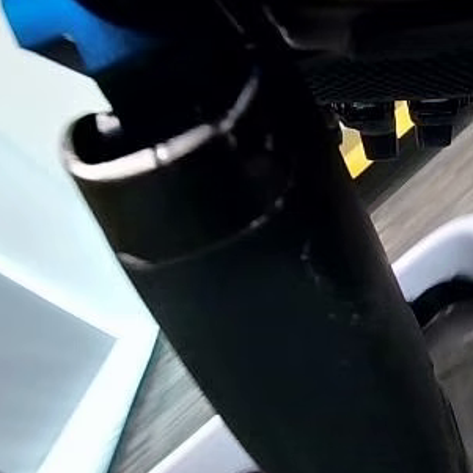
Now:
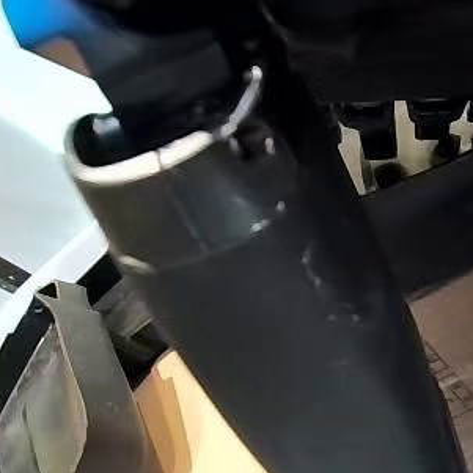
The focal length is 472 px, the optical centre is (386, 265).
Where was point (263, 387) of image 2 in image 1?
on the gripper
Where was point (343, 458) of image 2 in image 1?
moved
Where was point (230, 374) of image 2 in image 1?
on the gripper
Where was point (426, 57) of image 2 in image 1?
on the gripper
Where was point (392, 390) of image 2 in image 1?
on the gripper
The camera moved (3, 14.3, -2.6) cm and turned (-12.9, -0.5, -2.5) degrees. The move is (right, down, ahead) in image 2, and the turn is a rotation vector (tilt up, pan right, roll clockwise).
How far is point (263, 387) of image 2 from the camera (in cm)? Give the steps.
Same point in image 1: it moves with the camera, so can't triangulate
Depth ≈ 6.4 cm
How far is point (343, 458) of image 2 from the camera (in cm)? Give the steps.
Same point in image 1: it moved, so can't triangulate
Depth ≈ 7.0 cm
